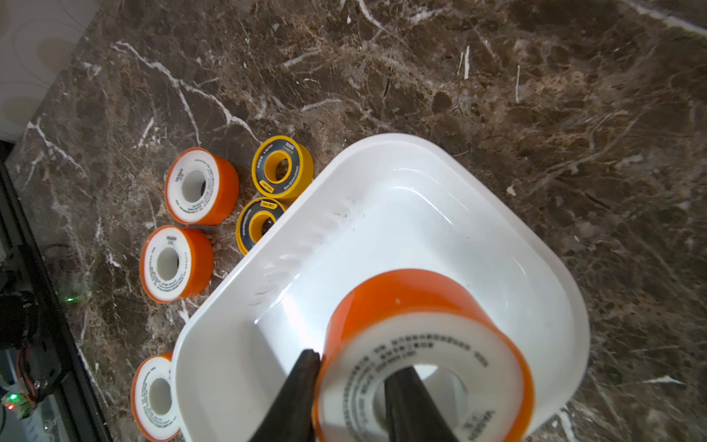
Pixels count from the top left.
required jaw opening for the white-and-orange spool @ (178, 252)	7.8 cm
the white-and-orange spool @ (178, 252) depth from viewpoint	24.7 cm
